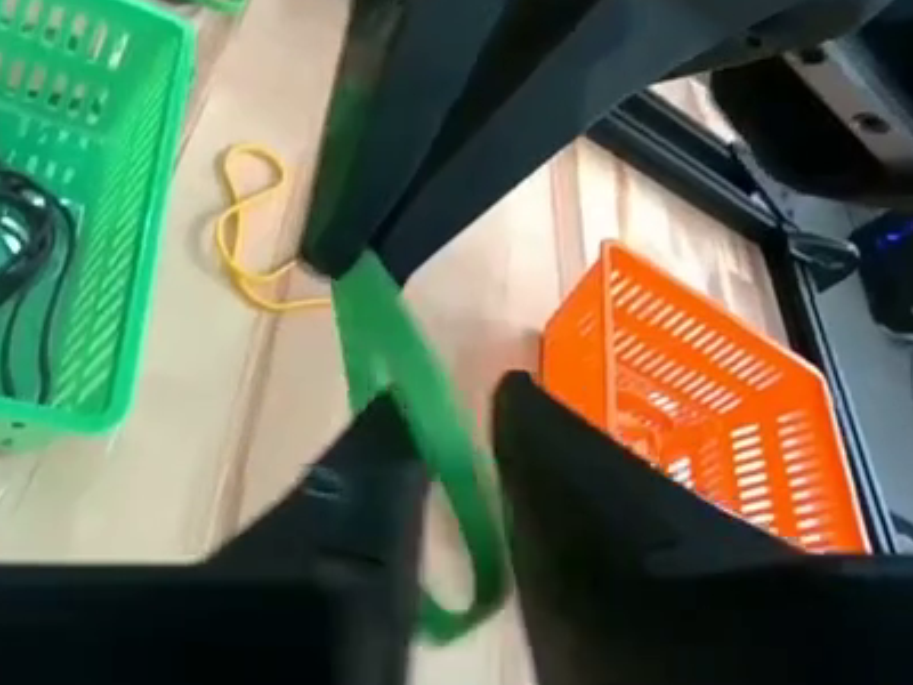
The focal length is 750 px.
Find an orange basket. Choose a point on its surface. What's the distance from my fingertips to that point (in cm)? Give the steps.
Where the fingertips would meet: pixel (472, 409), depth ≈ 10.9 cm
Orange basket: pixel (695, 391), depth ≈ 38.5 cm
Ahead = object depth - fingertip depth = 38.5 - 10.9 = 27.6 cm
Right of the fingertips ≈ 14.2 cm
Down from the fingertips ≈ 3.8 cm
Distance = √(ahead² + right² + down²) = √(27.6² + 14.2² + 3.8²) = 31.3 cm
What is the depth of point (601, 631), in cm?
6.6
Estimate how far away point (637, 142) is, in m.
0.499
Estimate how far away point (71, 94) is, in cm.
26.5
